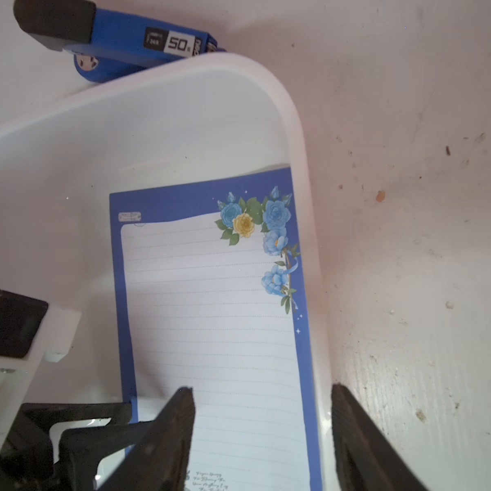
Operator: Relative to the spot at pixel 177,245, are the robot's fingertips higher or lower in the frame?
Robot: In the frame, the robot's fingertips appear lower than the spot at pixel 177,245.
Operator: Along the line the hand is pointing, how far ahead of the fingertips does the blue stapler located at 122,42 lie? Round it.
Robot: 17 cm more.
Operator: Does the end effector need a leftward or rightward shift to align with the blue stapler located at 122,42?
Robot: Left, as far as I can tell.
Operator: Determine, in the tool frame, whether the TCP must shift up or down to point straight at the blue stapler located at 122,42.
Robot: Go up.
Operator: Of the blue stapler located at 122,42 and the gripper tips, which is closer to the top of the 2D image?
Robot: The blue stapler located at 122,42 is closer to the top edge than the gripper tips.
